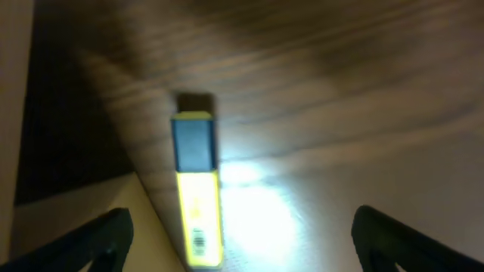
Operator: Tool tip moves 3 cm along its heading. Still short of the yellow marker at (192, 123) afterwards? (Y/N)
Robot: Y
Operator: Gripper aimed at the yellow marker, within 2 cm? (Y/N)
Robot: N
